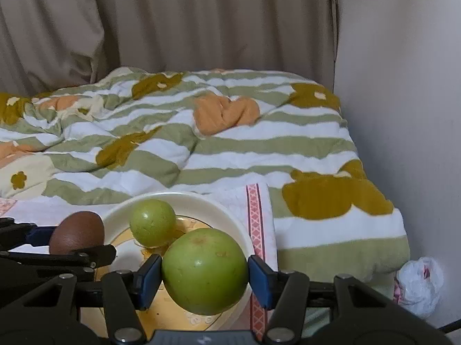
A grasp on the green fruit at <204, 272> requires a jaw opening of about 44 mm.
